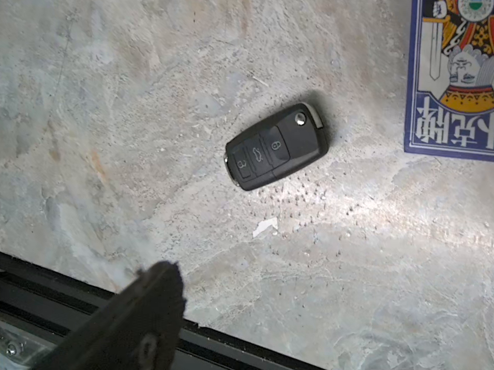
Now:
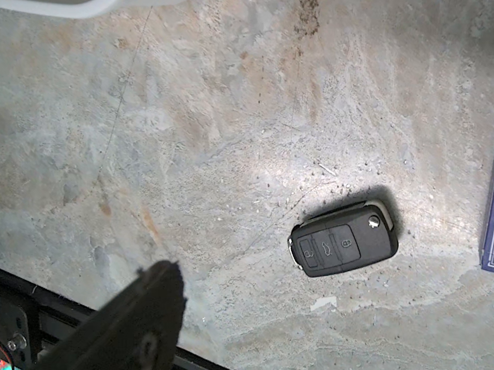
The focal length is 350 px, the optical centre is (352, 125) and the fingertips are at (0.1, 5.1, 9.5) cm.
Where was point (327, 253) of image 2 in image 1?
[259, 160]
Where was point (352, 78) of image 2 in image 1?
out of view
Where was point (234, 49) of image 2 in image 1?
out of view
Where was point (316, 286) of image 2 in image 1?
[257, 209]
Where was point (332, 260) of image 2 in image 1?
[263, 166]
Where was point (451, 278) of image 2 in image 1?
[384, 180]
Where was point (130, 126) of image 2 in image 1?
[77, 64]
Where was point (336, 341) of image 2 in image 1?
[280, 268]
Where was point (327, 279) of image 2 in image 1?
[265, 196]
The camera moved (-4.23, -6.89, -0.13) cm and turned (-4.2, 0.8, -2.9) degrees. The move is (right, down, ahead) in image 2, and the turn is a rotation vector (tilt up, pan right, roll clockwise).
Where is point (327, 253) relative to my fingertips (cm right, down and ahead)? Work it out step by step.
Match in image 1: (259, 160)
Lens distortion: small
With the camera's turn undone = (259, 160) rotated by (4.2, -0.8, 2.9) degrees = (253, 129)
Shift in y = 129 − 253 = -124 px
Pixels from centre = 129 − 125 = 4 px
Depth = (focal length × move down − pixels from centre × move ahead) / shift = (350 × (-6.89) − 4 × (-0.13)) / (-124) = (-2411.5 − (-0.52)) / (-124) = -2410.98 / (-124) = 19.4 cm
Right of the camera ≈ -1.4 cm
Down from the camera ≈ 6.7 cm
From the fingertips = (right, down, depth) − fingertips = (-1.4, 6.7, 19.4) − (0.1, 5.1, 9.5) = (-1.5, 1.6, 9.9) cm
If I closed now, would that point be between the fingertips? no
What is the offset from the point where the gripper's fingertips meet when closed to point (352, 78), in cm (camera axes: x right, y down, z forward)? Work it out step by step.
Match in image 1: out of view, so can't triangulate
Depth by eye ≈ 19.8 cm
Right of the camera ≈ 0.0 cm
Down from the camera ≈ -2.5 cm
From the fingertips = (right, down, depth) − fingertips = (0.0, -2.5, 19.8) − (0.1, 5.1, 9.5) = (-0.1, -7.6, 10.3) cm
If I closed now, would that point be between the fingertips? no
